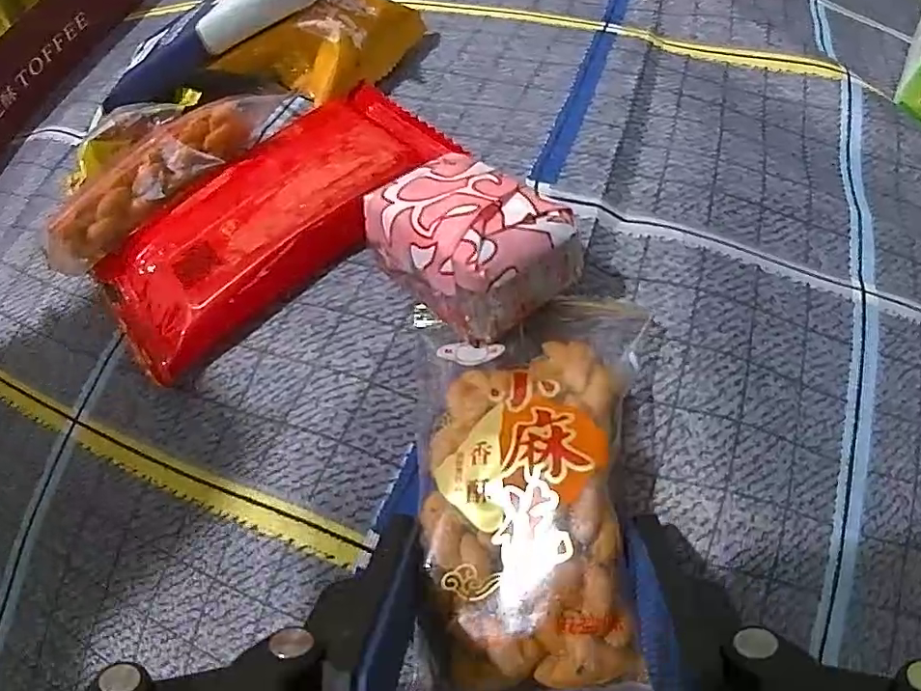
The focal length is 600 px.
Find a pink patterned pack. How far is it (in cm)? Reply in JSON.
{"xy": [480, 247], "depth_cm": 12.5}
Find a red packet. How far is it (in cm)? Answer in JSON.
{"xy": [190, 278], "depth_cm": 14.3}
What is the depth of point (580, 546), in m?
0.106
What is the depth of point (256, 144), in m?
0.166
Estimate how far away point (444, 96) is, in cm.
19.3
